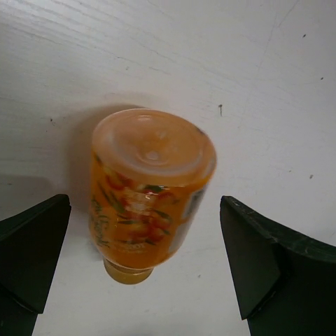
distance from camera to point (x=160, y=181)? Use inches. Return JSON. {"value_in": 4.6}
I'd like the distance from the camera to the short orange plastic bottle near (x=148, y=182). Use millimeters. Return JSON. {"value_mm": 114}
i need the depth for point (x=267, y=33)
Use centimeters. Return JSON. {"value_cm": 20.7}
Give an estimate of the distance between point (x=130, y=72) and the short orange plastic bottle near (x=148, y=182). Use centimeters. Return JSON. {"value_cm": 8.0}
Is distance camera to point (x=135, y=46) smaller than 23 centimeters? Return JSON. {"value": true}
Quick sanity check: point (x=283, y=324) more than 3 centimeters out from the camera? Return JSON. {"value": true}
